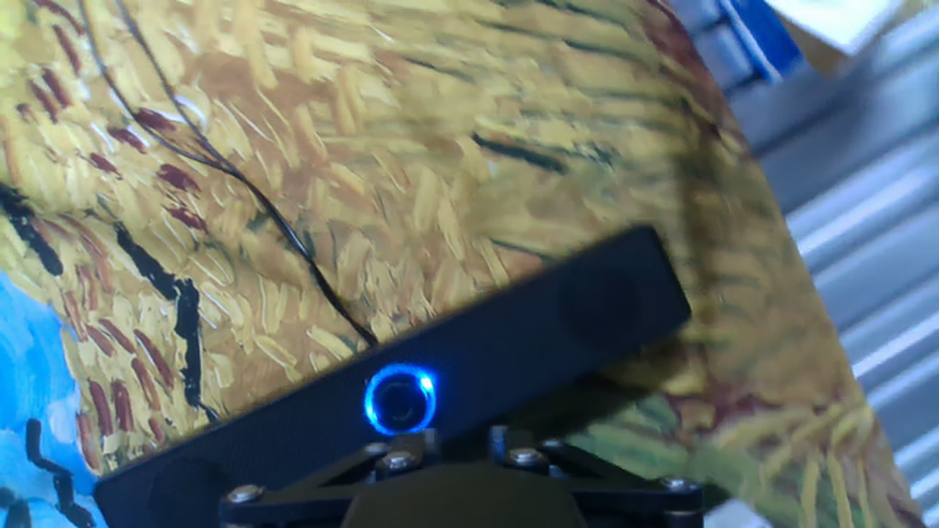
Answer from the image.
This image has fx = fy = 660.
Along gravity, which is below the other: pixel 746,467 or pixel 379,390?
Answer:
Pixel 746,467 is lower.
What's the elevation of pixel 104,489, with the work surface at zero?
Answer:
It's 2.1 inches up.
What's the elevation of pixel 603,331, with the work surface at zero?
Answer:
It's 2.1 inches up.
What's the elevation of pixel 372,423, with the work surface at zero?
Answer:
It's 2.2 inches up.
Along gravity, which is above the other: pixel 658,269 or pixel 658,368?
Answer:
Pixel 658,269 is higher.
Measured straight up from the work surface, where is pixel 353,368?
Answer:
It's 2.1 inches up.
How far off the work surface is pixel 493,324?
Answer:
It's 2.1 inches up.
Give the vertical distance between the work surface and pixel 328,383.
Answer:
Its height is 2.1 inches.
